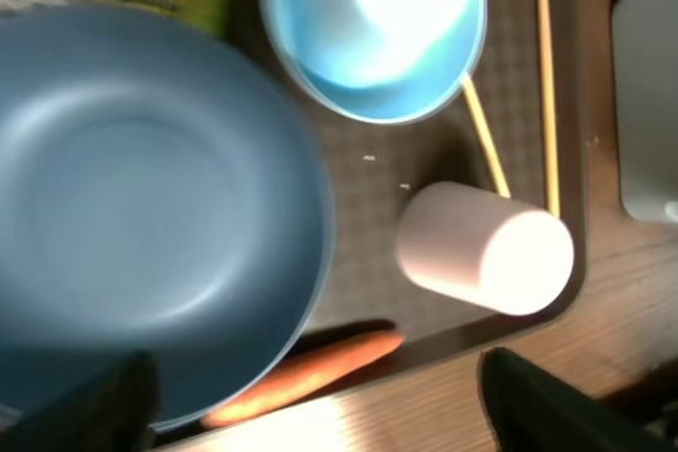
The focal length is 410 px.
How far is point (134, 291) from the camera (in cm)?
23.8
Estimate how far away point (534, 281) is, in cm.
21.1
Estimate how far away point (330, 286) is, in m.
0.272
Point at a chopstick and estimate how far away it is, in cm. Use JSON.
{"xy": [472, 99], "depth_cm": 27.7}
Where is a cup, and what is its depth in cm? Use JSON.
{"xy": [484, 245], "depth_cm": 20.7}
